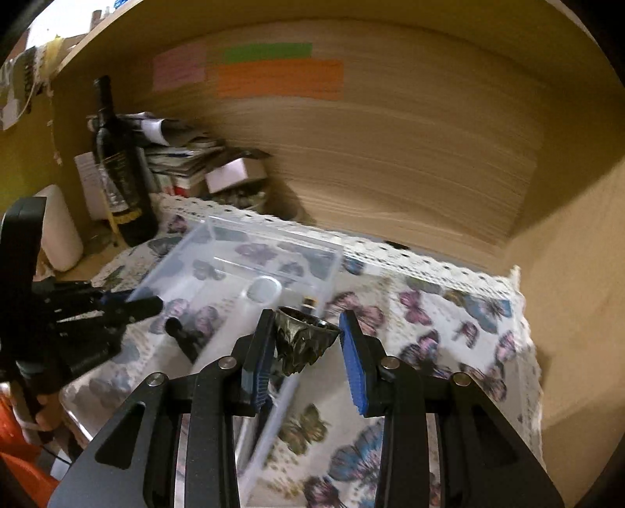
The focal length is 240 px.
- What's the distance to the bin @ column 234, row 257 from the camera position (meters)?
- 0.311 m.
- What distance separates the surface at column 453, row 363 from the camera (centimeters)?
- 21.0 cm.
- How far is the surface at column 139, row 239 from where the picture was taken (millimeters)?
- 332 mm.
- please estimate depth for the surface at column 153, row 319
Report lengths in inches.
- 9.0 in.
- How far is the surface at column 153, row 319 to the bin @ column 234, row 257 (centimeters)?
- 13.4 cm.
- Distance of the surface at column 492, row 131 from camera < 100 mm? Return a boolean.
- False
